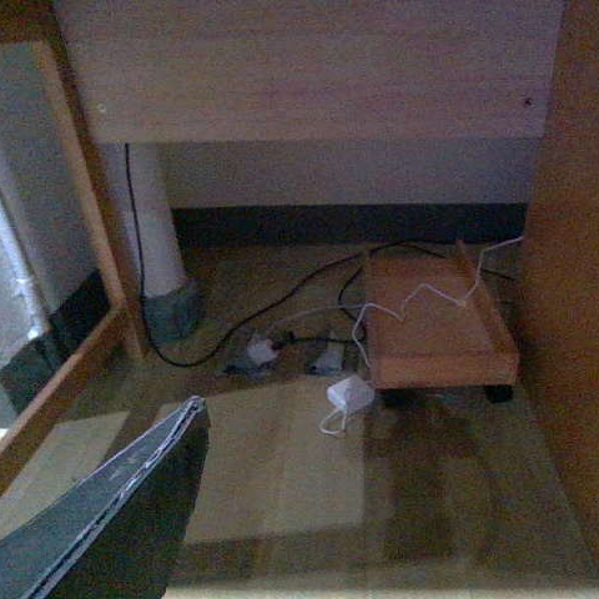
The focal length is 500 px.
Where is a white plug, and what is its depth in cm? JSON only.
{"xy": [350, 394], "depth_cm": 86.6}
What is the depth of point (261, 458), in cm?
77.2
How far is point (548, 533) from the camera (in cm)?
66.3
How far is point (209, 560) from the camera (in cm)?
63.3
